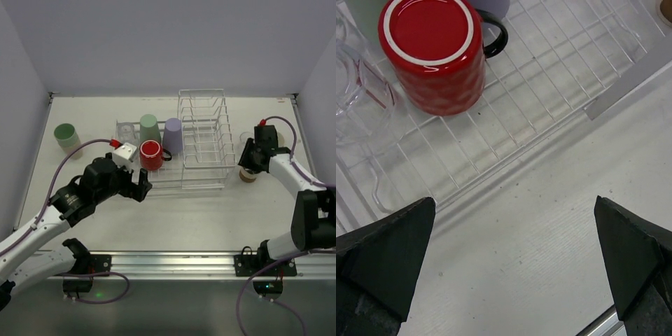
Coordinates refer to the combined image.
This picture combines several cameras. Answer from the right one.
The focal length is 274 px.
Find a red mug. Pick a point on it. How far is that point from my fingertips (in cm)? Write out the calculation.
Where the fingertips would meet: at (512, 215), depth ≈ 14.8 cm
Red mug: at (433, 56), depth ≈ 21.3 cm
Forward = object depth − fingertip depth = 21.3 − 14.8 = 6.5 cm
Right of the fingertips ≈ -6.5 cm
Down from the fingertips ≈ -11.4 cm
Distance = √(forward² + right² + down²) = √(6.5² + (-6.5)² + (-11.4)²) = 14.6 cm
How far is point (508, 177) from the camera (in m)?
0.339
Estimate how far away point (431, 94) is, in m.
0.242
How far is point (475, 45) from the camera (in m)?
0.221
